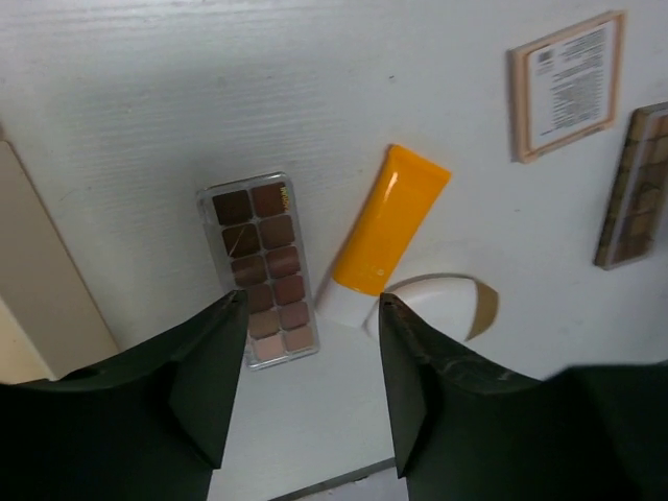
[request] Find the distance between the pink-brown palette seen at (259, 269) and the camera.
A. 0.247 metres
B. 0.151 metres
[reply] A
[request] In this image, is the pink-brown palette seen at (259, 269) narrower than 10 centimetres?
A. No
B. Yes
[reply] B
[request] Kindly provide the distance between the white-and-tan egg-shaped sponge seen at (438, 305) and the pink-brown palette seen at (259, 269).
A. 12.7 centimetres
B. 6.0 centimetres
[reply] A
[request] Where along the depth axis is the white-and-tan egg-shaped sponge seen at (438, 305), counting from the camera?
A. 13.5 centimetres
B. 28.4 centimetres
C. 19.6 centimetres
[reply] B
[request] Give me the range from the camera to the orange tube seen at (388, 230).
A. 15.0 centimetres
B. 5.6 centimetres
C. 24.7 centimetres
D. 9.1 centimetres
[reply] C
